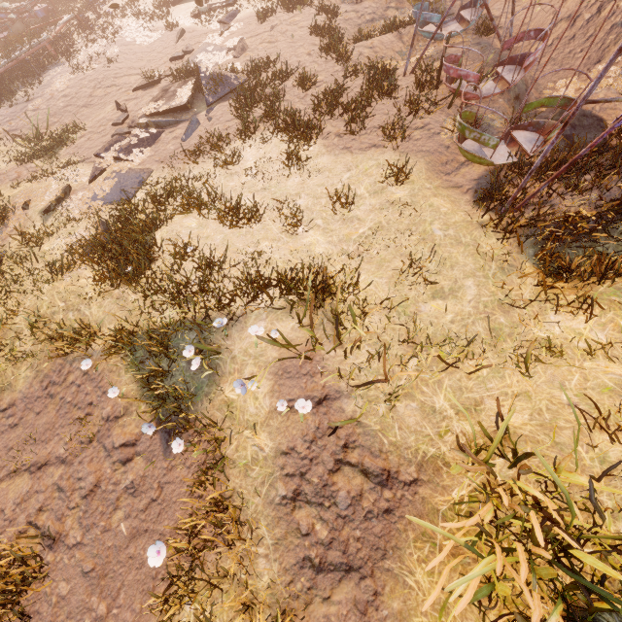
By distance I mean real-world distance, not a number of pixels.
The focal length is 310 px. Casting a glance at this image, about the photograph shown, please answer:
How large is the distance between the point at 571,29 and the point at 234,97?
10.2 meters

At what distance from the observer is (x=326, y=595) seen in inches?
156

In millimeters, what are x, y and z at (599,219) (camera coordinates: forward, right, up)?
(5867, 5436, 1733)

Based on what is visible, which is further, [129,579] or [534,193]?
[534,193]

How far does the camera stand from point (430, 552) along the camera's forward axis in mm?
3965

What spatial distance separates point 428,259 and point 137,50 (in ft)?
55.7

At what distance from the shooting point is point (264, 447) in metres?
4.49

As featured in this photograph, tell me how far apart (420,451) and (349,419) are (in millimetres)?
1051

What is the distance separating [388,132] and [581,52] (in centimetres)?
621

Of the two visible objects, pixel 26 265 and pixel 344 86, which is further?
pixel 344 86

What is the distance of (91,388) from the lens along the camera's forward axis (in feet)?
19.2

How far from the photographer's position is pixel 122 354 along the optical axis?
5828 millimetres

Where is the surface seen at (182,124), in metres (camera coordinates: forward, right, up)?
(10.38, -4.30, 6.21)

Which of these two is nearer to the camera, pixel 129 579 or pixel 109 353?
pixel 129 579

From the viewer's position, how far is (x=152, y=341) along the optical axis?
5723mm

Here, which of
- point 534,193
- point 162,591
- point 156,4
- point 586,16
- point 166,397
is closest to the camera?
point 162,591

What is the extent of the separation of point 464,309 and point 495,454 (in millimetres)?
2408

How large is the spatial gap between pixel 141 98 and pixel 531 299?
573 inches

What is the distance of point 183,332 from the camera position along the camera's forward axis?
5648mm

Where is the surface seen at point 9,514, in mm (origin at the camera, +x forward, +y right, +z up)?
(5031, -4882, -3294)

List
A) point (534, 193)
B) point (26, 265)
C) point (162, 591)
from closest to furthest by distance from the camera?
1. point (162, 591)
2. point (534, 193)
3. point (26, 265)

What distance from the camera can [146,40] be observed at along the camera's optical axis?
575 inches

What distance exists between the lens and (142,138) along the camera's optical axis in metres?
10.3
